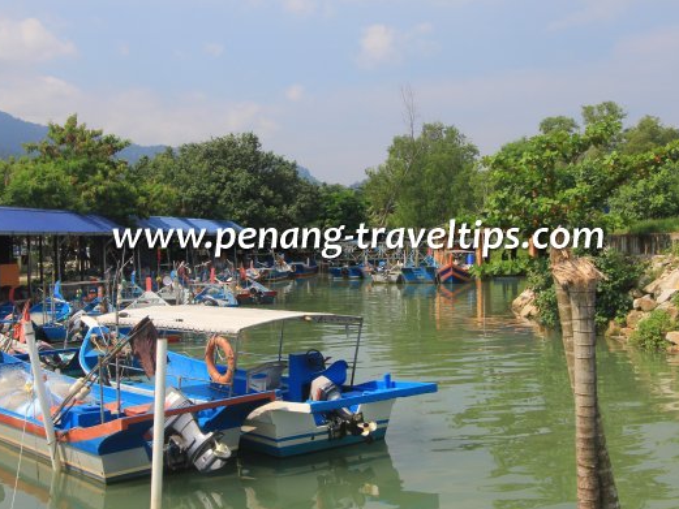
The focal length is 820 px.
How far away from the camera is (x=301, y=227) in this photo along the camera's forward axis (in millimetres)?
57896

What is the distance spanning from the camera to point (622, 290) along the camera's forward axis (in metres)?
22.1

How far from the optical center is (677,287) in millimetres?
20234

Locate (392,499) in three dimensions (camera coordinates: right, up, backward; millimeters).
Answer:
(658, -3008, -10089)

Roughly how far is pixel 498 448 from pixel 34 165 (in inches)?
1197

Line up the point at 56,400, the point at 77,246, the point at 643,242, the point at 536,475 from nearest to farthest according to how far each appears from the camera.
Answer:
the point at 536,475
the point at 56,400
the point at 643,242
the point at 77,246

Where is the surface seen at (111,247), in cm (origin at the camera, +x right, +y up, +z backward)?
(-1181, 34, -4269)

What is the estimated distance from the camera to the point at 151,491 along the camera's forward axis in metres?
9.66

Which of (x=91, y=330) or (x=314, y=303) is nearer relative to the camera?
(x=91, y=330)

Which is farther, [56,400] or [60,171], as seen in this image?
[60,171]

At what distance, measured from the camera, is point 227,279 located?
4026 centimetres

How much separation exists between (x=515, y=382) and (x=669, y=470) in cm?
616

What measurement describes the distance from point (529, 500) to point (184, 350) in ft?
43.0

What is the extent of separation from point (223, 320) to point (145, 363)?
221 centimetres

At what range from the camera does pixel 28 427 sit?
11705 mm

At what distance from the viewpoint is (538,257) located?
2322 cm

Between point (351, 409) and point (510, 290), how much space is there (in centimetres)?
2939

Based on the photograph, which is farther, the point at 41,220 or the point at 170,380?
the point at 41,220

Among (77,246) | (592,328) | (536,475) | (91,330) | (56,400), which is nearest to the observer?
(592,328)

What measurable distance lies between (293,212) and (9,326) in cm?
3686

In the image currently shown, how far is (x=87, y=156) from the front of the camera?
40.1m

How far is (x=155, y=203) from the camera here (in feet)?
144

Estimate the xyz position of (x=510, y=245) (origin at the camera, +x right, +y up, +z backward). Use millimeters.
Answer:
(4906, 263, -23391)
